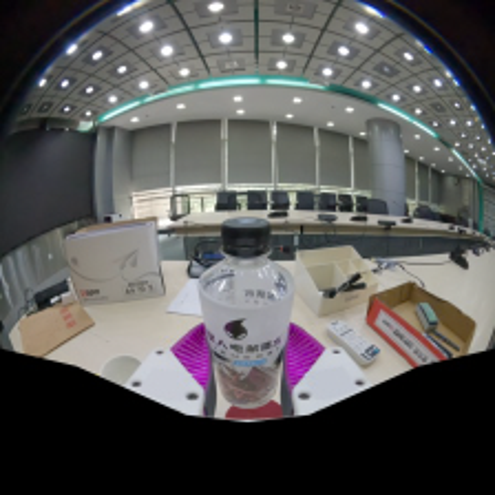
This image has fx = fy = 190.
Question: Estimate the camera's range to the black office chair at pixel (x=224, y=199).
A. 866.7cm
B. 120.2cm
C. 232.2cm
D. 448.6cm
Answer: D

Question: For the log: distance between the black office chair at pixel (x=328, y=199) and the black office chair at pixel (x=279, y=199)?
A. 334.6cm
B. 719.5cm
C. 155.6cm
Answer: C

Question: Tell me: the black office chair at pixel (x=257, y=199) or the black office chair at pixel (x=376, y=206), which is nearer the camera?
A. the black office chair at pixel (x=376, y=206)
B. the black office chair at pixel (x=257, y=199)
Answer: A

